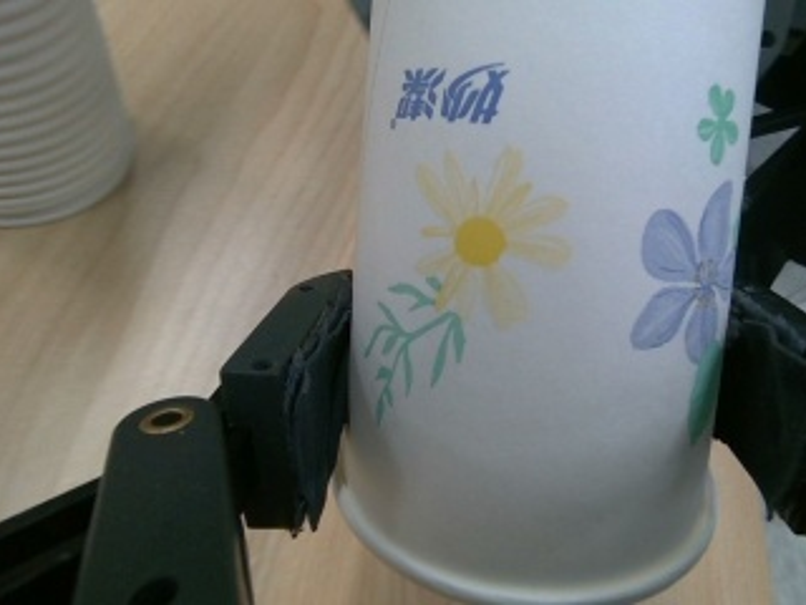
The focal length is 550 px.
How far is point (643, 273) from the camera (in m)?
0.069
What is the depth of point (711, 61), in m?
0.068
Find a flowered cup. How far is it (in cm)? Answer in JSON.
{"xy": [560, 107], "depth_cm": 6.5}
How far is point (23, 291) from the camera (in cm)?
17.8
